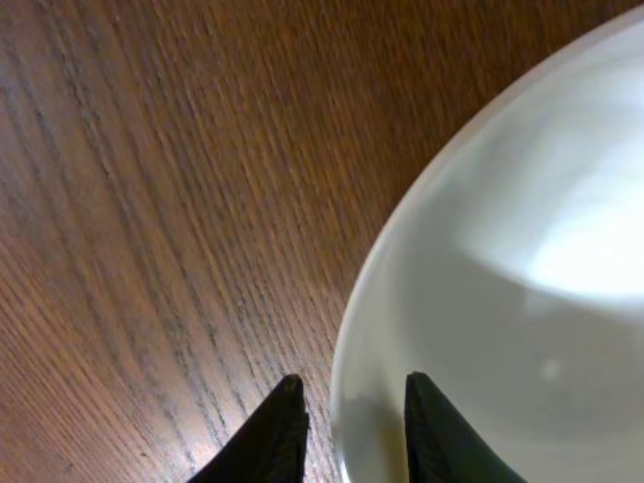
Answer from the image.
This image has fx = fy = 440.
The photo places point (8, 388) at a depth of 12.8 cm.
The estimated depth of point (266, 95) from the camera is 9.8 cm.
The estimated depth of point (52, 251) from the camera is 11.4 cm.
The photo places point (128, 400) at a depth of 12.7 cm.
